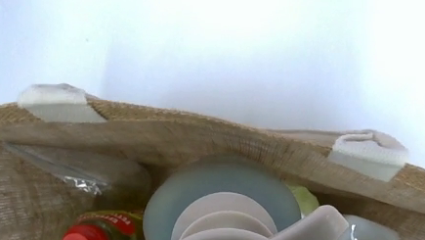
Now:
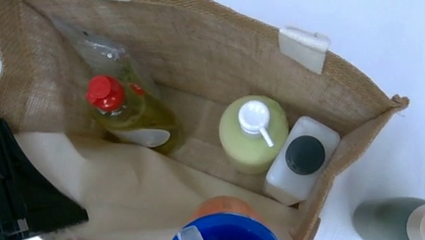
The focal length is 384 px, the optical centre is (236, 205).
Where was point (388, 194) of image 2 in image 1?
out of view
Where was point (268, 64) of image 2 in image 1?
[302, 162]
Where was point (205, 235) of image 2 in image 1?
moved
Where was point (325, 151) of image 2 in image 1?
out of view
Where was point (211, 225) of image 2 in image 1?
moved
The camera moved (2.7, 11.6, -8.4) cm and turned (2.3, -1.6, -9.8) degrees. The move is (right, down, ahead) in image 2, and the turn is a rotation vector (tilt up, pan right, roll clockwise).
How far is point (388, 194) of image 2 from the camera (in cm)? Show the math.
Same point in image 1: out of view, so can't triangulate
Depth by eye ≈ 52.5 cm
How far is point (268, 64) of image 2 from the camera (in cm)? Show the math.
Same point in image 1: (302, 162)
Lens distortion: small
With the camera's turn undone = (302, 162) rotated by (-2.3, 1.6, 9.8) degrees = (318, 190)
Parallax in y = 190 − 64 = 126 px
Pixels from centre = 190 − 205 = -15 px
Depth = (focal length × move down − pixels from centre × move ahead) ÷ parallax = (384 × 11.6 − (-15) × (-8.4)) ÷ 126 = (4454.4 − 126) ÷ 126 = 4328.4 ÷ 126 = 34.4 cm
